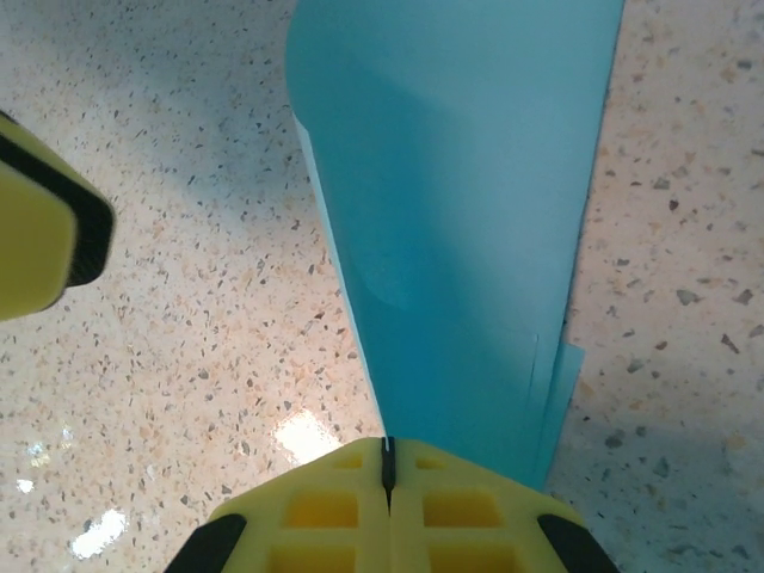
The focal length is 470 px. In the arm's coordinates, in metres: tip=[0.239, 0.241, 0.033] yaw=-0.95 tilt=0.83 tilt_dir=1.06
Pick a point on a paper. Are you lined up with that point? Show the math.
Paper: at (453, 180)
Where the gripper would land if lowered straight down: (436, 456)
Error right in the picture ≈ 0.009 m
Error up in the picture ≈ 0.071 m
Picture right, in the arm's axes = (cos(yaw), sin(yaw)) = (cos(-0.95), sin(-0.95)) = (0.582, -0.813)
Picture up, in the arm's axes = (-sin(yaw), cos(yaw)) = (0.813, 0.582)
Move = error right × picture right + error up × picture up = 0.009 × (0.582, -0.813) + 0.071 × (0.813, 0.582) = (0.063, 0.034) m
New position = tip + move = (0.239, 0.241) + (0.063, 0.034) = (0.302, 0.275) m
Length of the move = √(0.063² + 0.034²) = 0.072 m
Lined up (within 0.02 m)? 0.072 ≥ 0.02, so no
